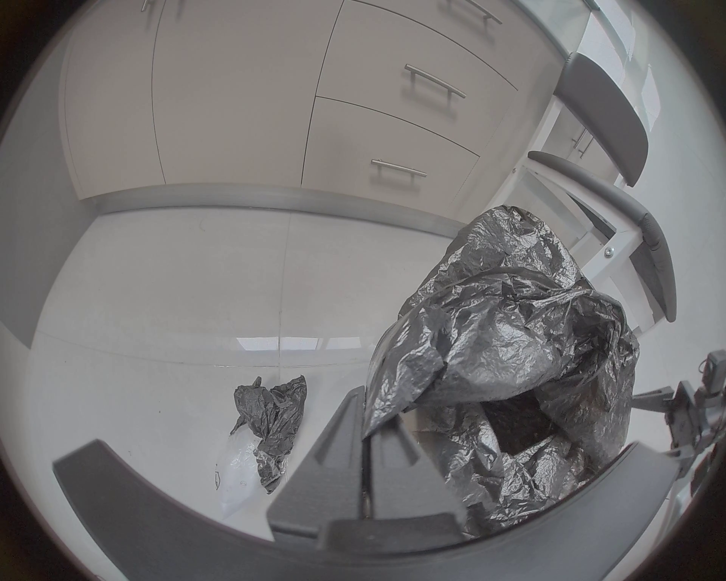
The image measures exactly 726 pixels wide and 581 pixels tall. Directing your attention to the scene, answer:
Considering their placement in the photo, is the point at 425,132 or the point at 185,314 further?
the point at 425,132

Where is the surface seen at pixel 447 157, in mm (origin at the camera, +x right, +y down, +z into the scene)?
(228, -357, 434)

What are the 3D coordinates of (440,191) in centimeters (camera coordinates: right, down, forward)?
(23.4, -29.9, 52.2)

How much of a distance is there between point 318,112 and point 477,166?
1.473 ft

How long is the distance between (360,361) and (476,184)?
1.982ft

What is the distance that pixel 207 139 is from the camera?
29.2 cm

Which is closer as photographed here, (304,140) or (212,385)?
(212,385)

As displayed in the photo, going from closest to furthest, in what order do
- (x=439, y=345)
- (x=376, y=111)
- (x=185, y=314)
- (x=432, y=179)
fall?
(x=439, y=345), (x=185, y=314), (x=376, y=111), (x=432, y=179)

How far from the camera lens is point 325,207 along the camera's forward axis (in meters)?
0.572

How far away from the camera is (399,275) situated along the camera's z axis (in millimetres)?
533

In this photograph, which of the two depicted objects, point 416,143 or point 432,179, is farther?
point 432,179

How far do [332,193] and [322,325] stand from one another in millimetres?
360

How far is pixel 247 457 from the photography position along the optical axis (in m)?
0.167

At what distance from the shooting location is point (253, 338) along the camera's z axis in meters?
0.321

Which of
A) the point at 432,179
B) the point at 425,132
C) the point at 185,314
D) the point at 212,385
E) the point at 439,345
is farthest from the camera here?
the point at 432,179

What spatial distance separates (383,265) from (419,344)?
487 mm

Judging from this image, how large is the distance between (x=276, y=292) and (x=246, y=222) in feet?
0.847

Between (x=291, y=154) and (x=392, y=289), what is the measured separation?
407 millimetres

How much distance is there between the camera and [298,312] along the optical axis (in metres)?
0.381

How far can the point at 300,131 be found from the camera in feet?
1.117

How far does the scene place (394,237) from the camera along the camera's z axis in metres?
0.637

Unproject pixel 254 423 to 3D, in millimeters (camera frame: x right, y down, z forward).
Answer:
(-123, 151, 179)

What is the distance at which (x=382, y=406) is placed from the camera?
0.173 feet
